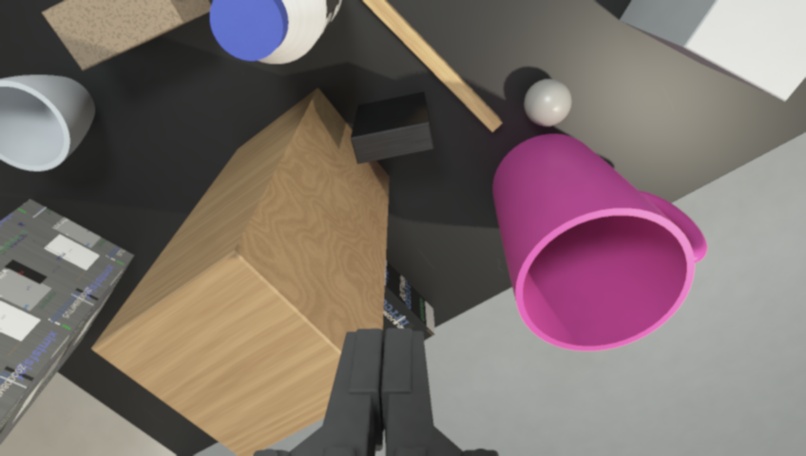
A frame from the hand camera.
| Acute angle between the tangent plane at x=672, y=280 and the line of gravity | 2 deg |
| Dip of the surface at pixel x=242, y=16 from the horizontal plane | 0 deg |
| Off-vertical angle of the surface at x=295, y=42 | 25 deg |
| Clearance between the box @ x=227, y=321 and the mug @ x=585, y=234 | 7.5 cm |
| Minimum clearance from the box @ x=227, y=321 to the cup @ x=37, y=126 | 9.3 cm |
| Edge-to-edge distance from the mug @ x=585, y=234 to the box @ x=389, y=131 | 6.4 cm |
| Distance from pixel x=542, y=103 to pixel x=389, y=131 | 11.0 cm |
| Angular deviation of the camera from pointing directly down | 30 deg |
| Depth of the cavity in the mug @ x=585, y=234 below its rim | 13.1 cm |
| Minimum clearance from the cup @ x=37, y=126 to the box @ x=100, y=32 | 3.3 cm |
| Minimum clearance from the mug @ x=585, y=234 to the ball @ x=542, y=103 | 1.3 cm |
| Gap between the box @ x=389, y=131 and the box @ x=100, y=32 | 11.3 cm |
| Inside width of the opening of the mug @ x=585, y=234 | 9.2 cm |
